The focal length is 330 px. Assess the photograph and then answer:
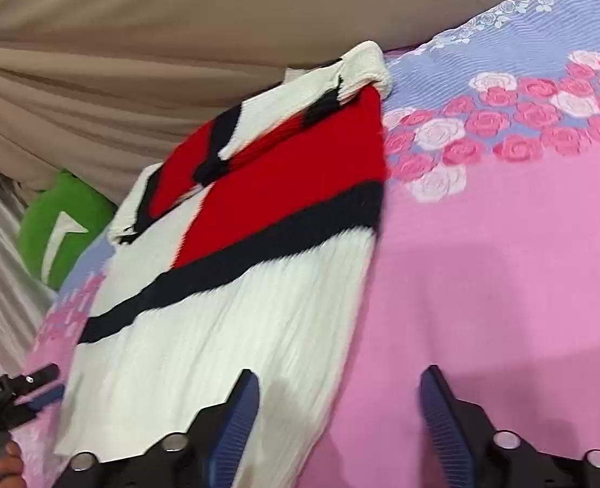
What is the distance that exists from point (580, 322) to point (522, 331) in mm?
24

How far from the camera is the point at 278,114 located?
386 millimetres

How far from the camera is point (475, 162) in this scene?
179mm

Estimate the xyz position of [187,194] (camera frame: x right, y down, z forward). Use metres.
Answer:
(-0.149, -0.068, 0.428)

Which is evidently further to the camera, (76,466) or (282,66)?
(282,66)

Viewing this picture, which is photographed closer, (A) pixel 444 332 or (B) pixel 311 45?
(A) pixel 444 332

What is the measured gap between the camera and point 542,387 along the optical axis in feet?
0.273

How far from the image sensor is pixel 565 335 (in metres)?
0.089

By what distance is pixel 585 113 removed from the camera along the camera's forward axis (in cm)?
15.7

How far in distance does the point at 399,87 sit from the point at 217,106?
1.369 ft

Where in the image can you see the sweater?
(228, 275)

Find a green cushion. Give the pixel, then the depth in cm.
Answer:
[60, 226], 76.4 cm

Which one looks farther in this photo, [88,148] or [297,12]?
[88,148]

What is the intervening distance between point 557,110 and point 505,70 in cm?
8.6

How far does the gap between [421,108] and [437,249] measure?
0.544 ft

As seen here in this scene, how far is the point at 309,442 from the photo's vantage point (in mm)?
127

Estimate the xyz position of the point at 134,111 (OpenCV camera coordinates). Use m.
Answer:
(-0.346, -0.283, 0.605)

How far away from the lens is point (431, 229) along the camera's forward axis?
0.165 m

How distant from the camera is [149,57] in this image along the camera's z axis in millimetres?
481
